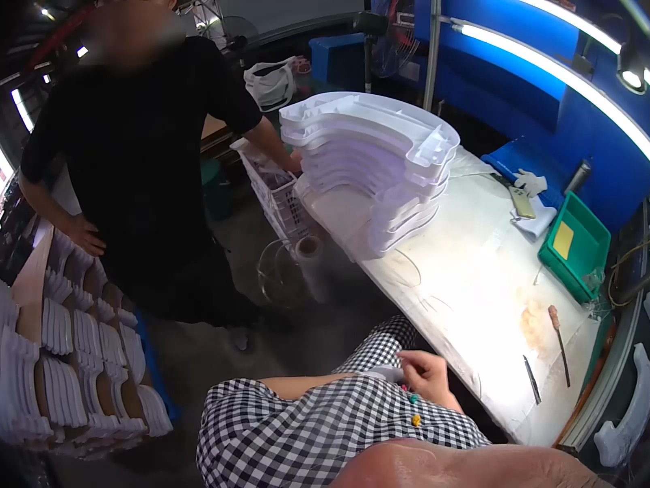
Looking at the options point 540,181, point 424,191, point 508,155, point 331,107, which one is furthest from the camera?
point 508,155

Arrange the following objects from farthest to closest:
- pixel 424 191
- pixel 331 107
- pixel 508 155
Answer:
1. pixel 508 155
2. pixel 331 107
3. pixel 424 191

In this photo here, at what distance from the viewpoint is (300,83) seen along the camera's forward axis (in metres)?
1.160

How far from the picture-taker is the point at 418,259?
0.635 m

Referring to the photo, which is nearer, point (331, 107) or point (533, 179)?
point (331, 107)

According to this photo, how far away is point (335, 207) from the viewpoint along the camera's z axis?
2.539ft

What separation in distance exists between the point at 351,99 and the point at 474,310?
2.133 ft

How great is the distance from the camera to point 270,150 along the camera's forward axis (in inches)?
26.94

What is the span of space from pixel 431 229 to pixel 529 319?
1.303 ft

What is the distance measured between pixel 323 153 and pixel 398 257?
0.350 metres

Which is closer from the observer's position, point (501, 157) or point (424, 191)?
point (424, 191)

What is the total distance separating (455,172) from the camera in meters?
0.795

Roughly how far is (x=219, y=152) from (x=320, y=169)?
133.8cm

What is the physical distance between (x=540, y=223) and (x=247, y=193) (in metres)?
1.667

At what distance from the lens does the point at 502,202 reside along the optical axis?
2.309 ft

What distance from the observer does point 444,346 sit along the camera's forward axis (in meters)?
0.505

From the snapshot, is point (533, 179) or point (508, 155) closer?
point (533, 179)

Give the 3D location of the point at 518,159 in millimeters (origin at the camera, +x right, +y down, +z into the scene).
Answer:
(874, -392, 835)

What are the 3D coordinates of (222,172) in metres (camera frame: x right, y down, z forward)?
(-0.777, -0.538, 1.725)

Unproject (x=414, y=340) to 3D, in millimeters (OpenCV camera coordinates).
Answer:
(249, 270, 631)

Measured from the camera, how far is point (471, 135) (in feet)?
4.685

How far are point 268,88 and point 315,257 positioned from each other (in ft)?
2.896

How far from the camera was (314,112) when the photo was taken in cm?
50.6
